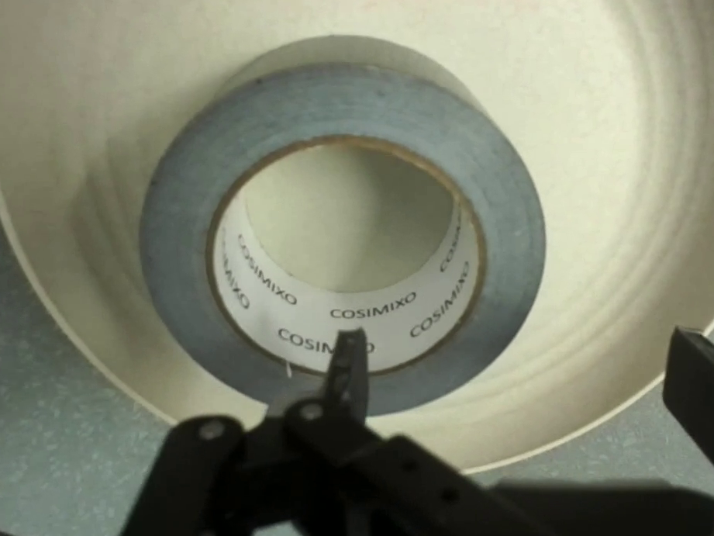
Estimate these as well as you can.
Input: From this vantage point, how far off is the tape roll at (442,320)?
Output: 18.9 centimeters
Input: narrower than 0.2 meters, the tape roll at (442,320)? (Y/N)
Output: Y
